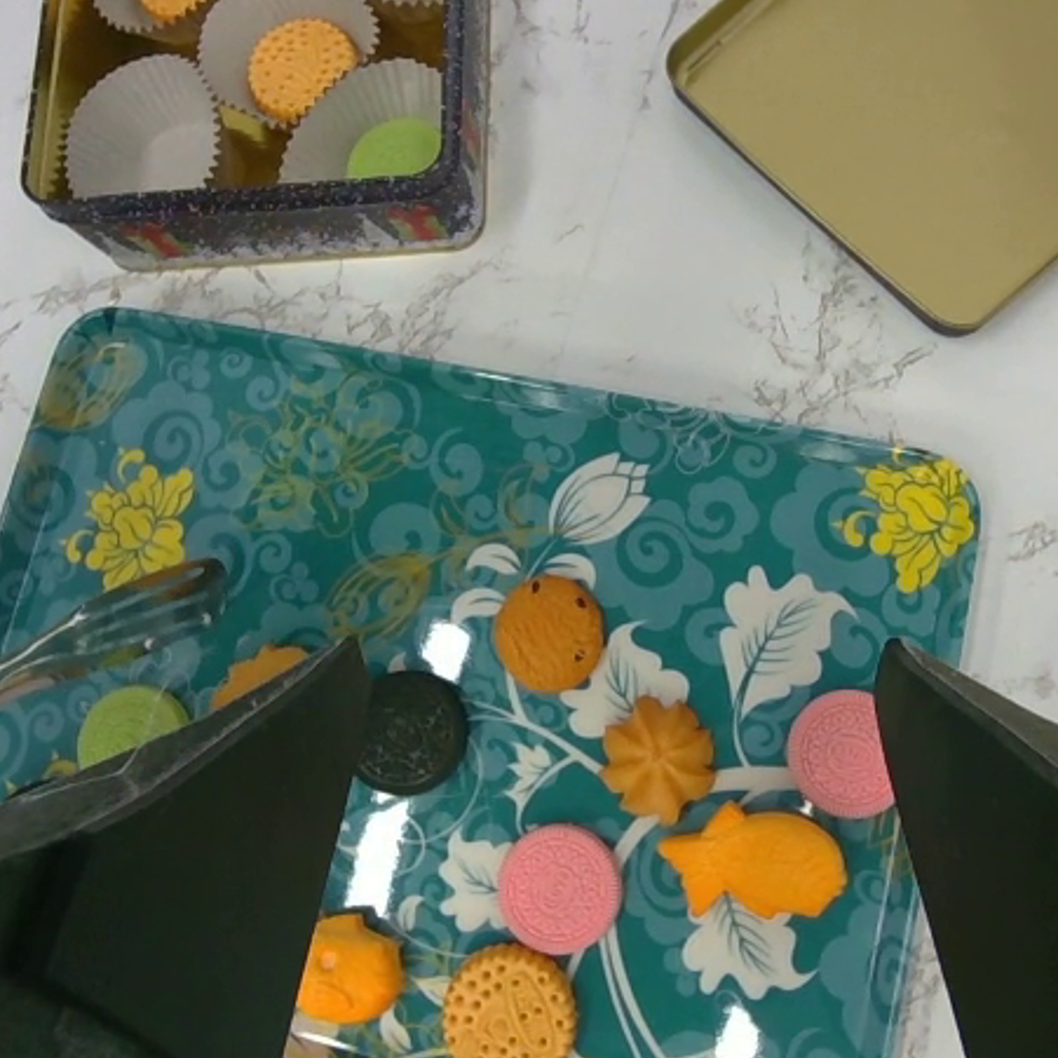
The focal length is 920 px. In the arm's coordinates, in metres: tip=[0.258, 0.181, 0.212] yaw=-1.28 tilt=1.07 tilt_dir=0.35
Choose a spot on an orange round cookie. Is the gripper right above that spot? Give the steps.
Orange round cookie: at (507, 1002)
Where the gripper would land: (683, 703)
Error right in the picture ~ -0.063 m
Error up in the picture ~ -0.102 m
Picture right, in the arm's axes = (cos(yaw), sin(yaw)) = (cos(-1.28), sin(-1.28)) = (0.287, -0.958)
Picture up, in the arm's axes = (-sin(yaw), cos(yaw)) = (0.958, 0.287)
Move = error right * picture right + error up * picture up = -0.063 * (0.287, -0.958) + (-0.102) * (0.958, 0.287) = (-0.116, 0.031) m
Target = tip + move = (0.258, 0.181) + (-0.116, 0.031) = (0.142, 0.212) m
Length of the move = sqrt((-0.116)**2 + 0.031**2) = 0.120 m
Lined up (within 0.02 m)? 0.120 >= 0.02, so no
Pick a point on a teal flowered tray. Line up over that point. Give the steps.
Teal flowered tray: at (374, 493)
Where the gripper would land: (683, 703)
Error right in the picture ~ -0.121 m
Error up in the picture ~ 0.083 m
Picture right, in the arm's axes = (cos(yaw), sin(yaw)) = (cos(-1.28), sin(-1.28)) = (0.287, -0.958)
Picture up, in the arm's axes = (-sin(yaw), cos(yaw)) = (0.958, 0.287)
Move = error right * picture right + error up * picture up = -0.121 * (0.287, -0.958) + 0.083 * (0.958, 0.287) = (0.045, 0.140) m
Target = tip + move = (0.258, 0.181) + (0.045, 0.140) = (0.303, 0.321) m
Length of the move = sqrt(0.045**2 + 0.140**2) = 0.147 m
Lined up before the move (within 0.02 m)? 0.147 >= 0.02, so no
